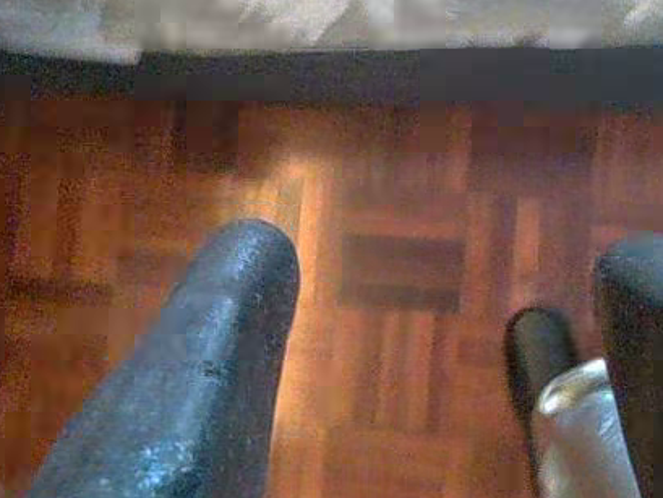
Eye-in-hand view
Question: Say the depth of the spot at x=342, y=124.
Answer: That's 73 centimetres.

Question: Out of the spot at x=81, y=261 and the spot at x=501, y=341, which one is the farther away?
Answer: The spot at x=81, y=261, I'd say.

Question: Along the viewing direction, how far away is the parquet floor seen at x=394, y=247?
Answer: It's roughly 72 centimetres from the lens.

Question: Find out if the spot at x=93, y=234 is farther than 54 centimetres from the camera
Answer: yes

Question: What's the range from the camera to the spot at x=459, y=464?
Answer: Somewhere near 70 centimetres.

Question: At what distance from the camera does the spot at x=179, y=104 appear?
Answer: Roughly 78 centimetres from the viewpoint.

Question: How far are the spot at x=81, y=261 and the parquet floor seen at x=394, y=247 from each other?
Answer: Just about 37 centimetres.

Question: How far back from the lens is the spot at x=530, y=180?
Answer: I'd say 68 centimetres.

